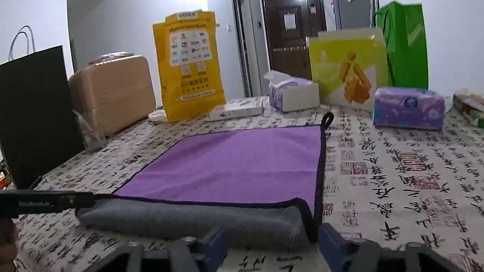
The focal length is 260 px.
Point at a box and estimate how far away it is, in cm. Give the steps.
Location: (250, 106)
Endpoints: (209, 112), (263, 105)
Size in pixels = sqrt((263 - 209)^2 + (112 - 105)^2) = 54 px
Real size: about 13.6 cm
Depth = focal length * real size / size in pixels = 260 * 13.6 / 54 = 65.5 cm
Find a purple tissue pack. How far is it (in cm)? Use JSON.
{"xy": [398, 106], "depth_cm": 41.2}
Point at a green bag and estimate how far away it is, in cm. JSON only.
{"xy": [402, 22], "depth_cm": 48.2}
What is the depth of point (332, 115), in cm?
47.2
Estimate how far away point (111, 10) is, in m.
2.671
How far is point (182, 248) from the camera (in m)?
0.085
